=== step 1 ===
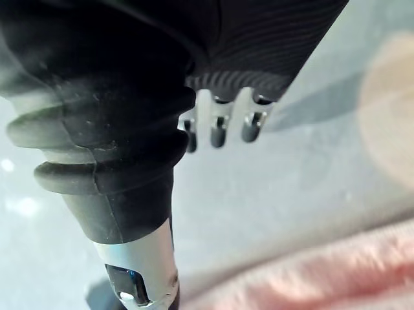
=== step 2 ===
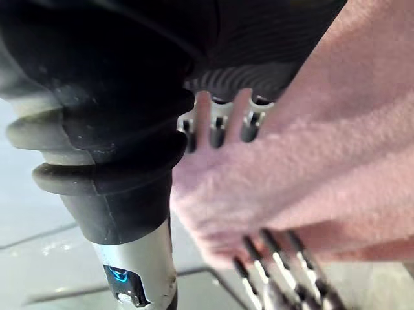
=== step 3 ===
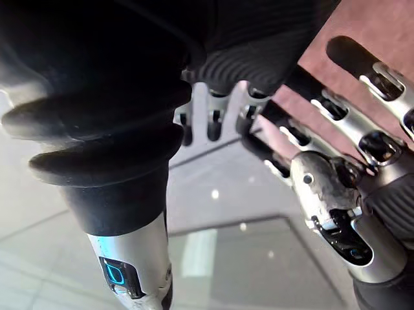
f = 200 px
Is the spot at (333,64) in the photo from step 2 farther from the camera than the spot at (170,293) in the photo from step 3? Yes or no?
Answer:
Yes
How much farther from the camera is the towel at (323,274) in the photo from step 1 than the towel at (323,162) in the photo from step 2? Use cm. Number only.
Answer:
5.7
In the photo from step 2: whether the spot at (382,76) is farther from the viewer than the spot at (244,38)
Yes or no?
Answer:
Yes
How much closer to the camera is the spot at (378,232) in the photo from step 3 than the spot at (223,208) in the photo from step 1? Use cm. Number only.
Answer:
10.7
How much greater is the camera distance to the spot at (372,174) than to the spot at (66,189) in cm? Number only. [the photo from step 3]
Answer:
7.3
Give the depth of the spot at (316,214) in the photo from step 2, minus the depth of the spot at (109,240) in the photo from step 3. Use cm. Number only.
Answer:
13.6
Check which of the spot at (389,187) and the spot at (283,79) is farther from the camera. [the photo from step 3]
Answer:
spot at (389,187)
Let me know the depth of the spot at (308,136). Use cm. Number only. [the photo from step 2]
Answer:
16.9
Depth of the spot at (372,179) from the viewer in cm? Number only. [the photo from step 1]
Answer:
23.0
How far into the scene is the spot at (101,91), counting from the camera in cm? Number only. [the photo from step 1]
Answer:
4.8
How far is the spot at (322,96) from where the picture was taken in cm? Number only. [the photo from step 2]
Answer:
15.4
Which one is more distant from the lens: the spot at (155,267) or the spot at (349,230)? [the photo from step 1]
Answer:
spot at (349,230)
